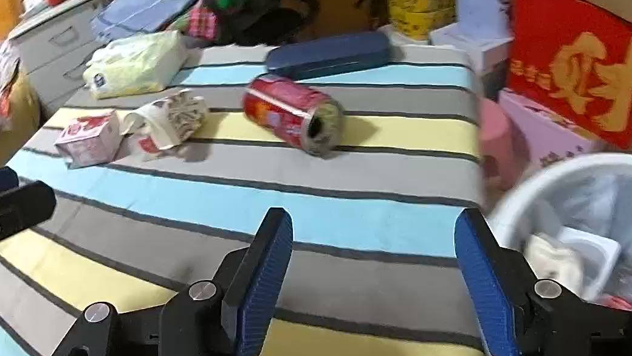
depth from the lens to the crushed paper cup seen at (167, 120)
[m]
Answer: ~0.291 metres
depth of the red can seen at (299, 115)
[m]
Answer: ~0.275 metres
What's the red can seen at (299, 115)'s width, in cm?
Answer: ~4.5 centimetres
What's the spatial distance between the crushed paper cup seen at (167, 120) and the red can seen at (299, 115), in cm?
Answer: ~12.4 centimetres
